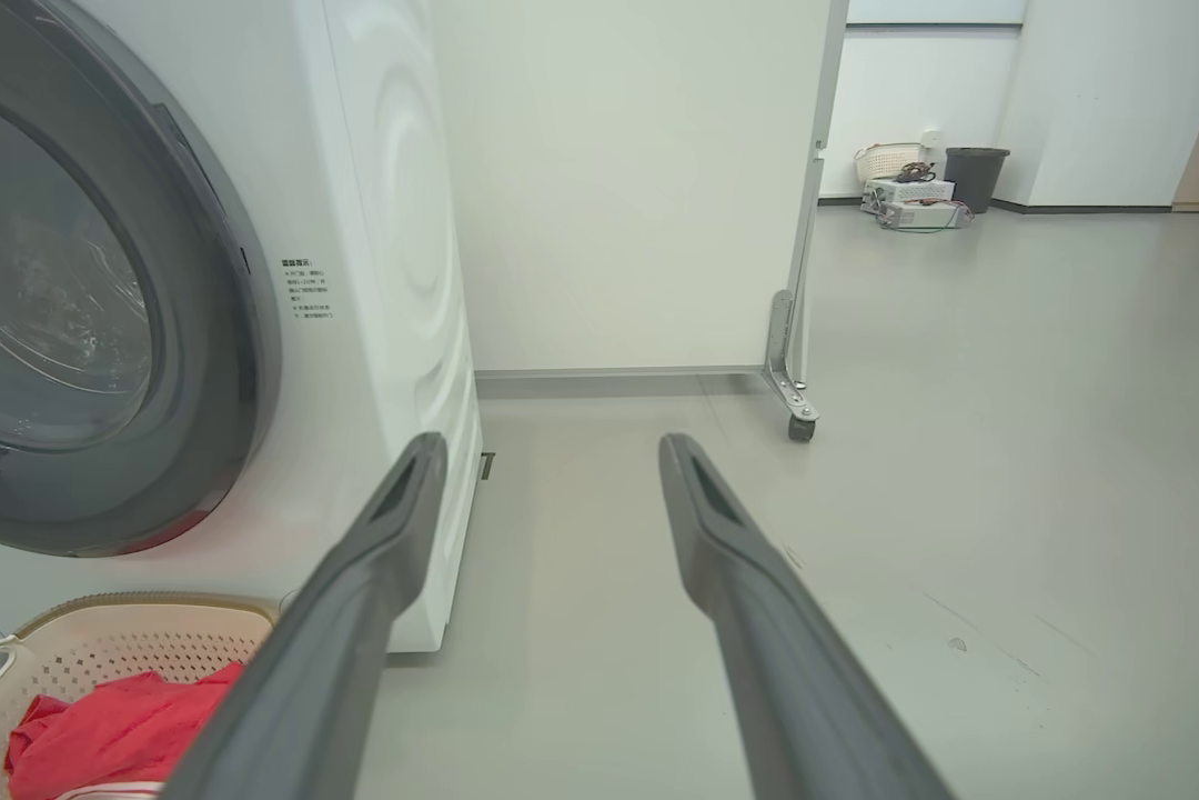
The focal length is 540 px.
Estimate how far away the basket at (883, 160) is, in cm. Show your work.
True span: about 35.5 cm
Edges: (856, 166), (922, 152)
Span in pixels = sqrt((922 - 856)^2 + (166 - 152)^2) = 67 px
Distance = focal length * true span / span in pixels = 540 * 35.5 / 67 = 286.1 cm
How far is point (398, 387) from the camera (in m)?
0.50
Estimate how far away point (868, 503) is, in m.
0.79
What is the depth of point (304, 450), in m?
0.48
